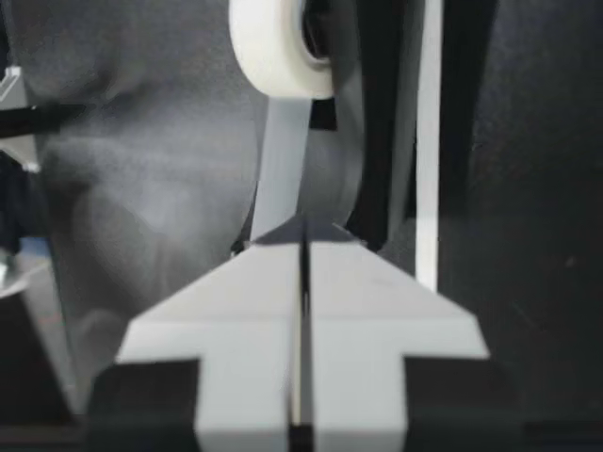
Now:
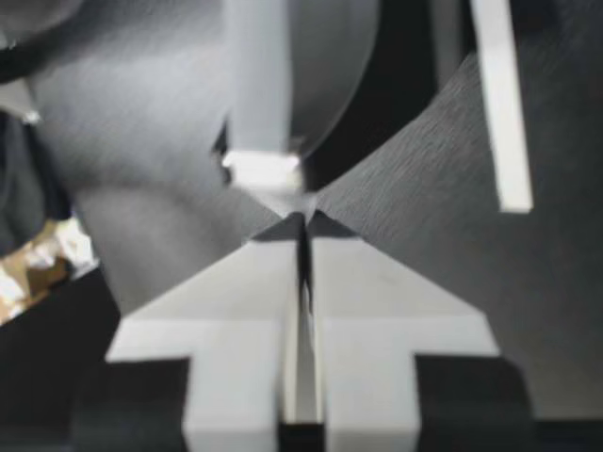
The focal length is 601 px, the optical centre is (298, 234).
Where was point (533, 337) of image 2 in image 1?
hidden
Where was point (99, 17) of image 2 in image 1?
[127, 111]
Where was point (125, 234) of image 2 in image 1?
[92, 283]
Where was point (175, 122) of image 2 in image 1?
[170, 206]
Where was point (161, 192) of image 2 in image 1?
[139, 256]
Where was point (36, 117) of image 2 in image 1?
[36, 167]
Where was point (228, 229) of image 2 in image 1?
hidden
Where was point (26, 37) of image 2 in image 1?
[51, 104]
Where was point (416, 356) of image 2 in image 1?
on the gripper
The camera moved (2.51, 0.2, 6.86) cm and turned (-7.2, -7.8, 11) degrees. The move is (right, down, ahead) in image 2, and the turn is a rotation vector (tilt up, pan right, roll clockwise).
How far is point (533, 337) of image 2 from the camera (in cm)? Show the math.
Match in image 1: hidden, so can't triangulate
Depth by eye ≈ 20.2 cm
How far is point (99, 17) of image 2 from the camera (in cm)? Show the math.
Match in image 1: (127, 111)
Lens distortion: small
With the camera's turn undone = (127, 111) rotated by (7.2, 7.8, -11) degrees = (181, 63)
Shift in x = 181 - 99 = 82 px
Pixels from centre = 181 - 298 = -117 px
Depth = (focal length * move right - pixels from centre * move ahead) / shift = (601 * 2.51 - (-117) * 6.86) / 82 = (1508.51 - (-802.62)) / 82 = 2311.13 / 82 = 28.2 cm
